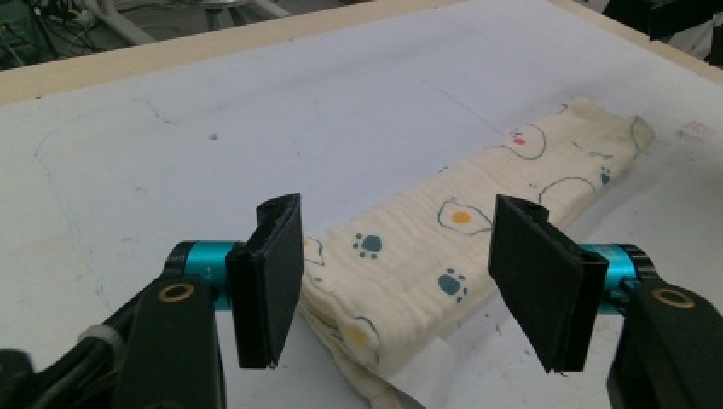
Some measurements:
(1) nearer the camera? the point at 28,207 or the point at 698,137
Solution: Between the point at 28,207 and the point at 698,137, the one more in the foreground is the point at 28,207.
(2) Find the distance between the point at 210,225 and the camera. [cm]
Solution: As far as I can tell, the point at 210,225 is 20.6 cm from the camera.
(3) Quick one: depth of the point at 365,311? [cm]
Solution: The picture puts the point at 365,311 at a depth of 14.8 cm.
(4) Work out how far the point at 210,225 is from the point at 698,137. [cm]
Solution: The actual distance between the point at 210,225 and the point at 698,137 is close to 43.2 cm.
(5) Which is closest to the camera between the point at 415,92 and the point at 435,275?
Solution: In the depth comparison of the point at 415,92 and the point at 435,275, the closer one is the point at 435,275.
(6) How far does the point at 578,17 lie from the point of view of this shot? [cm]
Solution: The point at 578,17 is at a depth of 50.9 cm.
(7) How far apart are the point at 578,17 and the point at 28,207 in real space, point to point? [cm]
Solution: The vector from the point at 578,17 to the point at 28,207 has a length of 62.9 cm.
